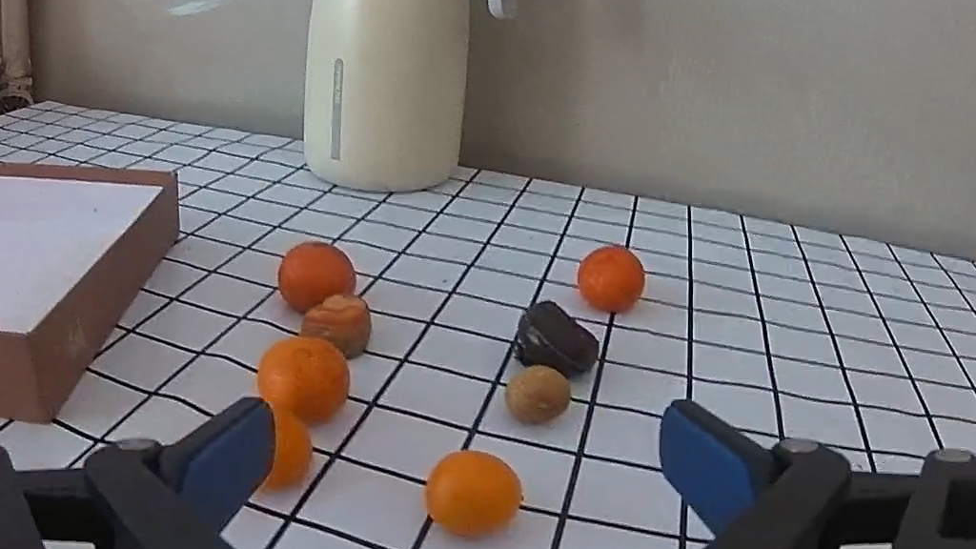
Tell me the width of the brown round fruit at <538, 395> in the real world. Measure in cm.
Probably around 2.7 cm.

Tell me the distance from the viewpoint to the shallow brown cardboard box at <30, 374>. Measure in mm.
The depth is 253 mm.

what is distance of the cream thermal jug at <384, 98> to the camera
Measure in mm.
I'd estimate 534 mm.

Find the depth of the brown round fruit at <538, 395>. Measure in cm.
Its depth is about 30.1 cm.

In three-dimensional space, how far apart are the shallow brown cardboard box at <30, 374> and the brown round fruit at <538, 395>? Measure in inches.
Around 8.6 in, point to point.

